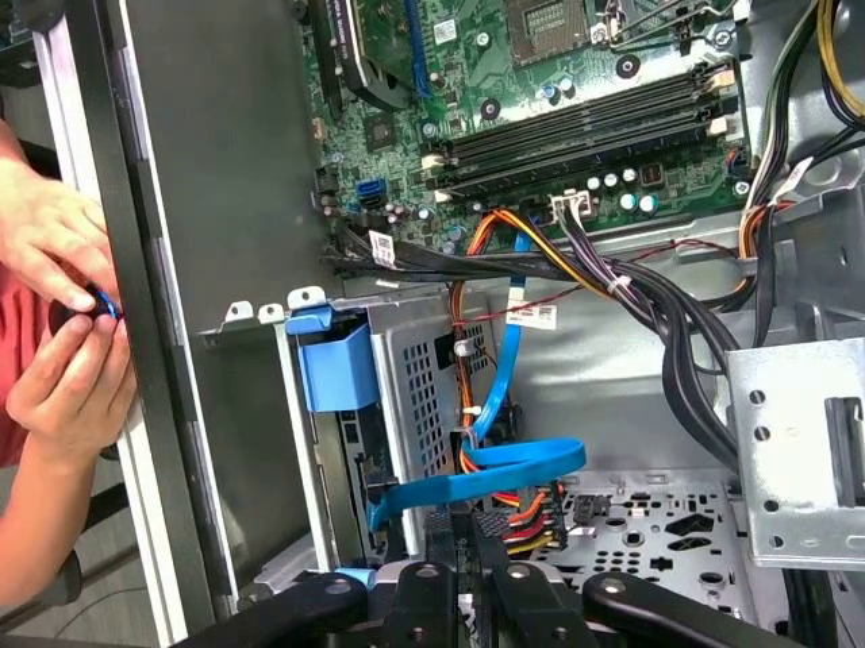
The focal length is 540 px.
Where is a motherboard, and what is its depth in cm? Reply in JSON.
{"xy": [457, 108], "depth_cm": 31.4}
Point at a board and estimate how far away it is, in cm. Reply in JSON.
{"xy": [371, 145], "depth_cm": 33.8}
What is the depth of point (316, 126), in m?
0.349
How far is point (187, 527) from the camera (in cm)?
22.0
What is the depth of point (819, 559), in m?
0.140
